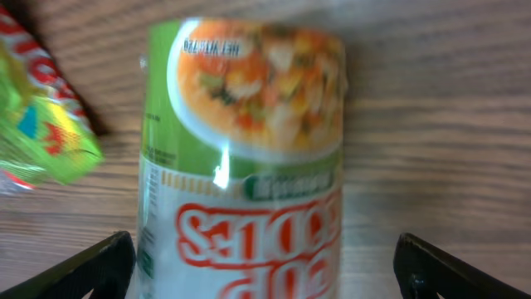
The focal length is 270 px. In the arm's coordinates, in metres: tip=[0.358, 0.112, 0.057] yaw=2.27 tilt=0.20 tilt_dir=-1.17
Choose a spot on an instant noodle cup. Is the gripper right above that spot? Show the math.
Instant noodle cup: at (241, 206)
Spot straight below the gripper: (262, 247)
Error right in the image ≈ -0.004 m
Error up in the image ≈ 0.024 m
Image right, in the arm's axes = (cos(yaw), sin(yaw)) = (cos(2.27), sin(2.27)) = (-0.644, 0.765)
Image up, in the arm's axes = (-sin(yaw), cos(yaw)) = (-0.765, -0.644)
Move = error right * image right + error up * image up = -0.004 * (-0.644, 0.765) + 0.024 * (-0.765, -0.644) = (-0.016, -0.019) m
New position = tip + move = (0.358, 0.112) + (-0.016, -0.019) = (0.342, 0.093) m
Distance to move = sqrt((-0.016)^2 + (-0.019)^2) = 0.025 m
Lined up (within 0.02 m)? 0.025 >= 0.02, so no
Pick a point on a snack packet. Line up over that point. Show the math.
Snack packet: at (48, 146)
Spot straight below the gripper: (262, 247)
Error right in the image ≈ -0.128 m
Error up in the image ≈ 0.014 m
Image right, in the arm's axes = (cos(yaw), sin(yaw)) = (cos(2.27), sin(2.27)) = (-0.644, 0.765)
Image up, in the arm's axes = (-sin(yaw), cos(yaw)) = (-0.765, -0.644)
Move = error right * image right + error up * image up = -0.128 * (-0.644, 0.765) + 0.014 * (-0.765, -0.644) = (0.072, -0.107) m
New position = tip + move = (0.358, 0.112) + (0.072, -0.107) = (0.430, 0.005) m
Distance to move = sqrt(0.072^2 + (-0.107)^2) = 0.129 m
Lined up to begin with (within 0.02 m)? 0.129 >= 0.02, so no
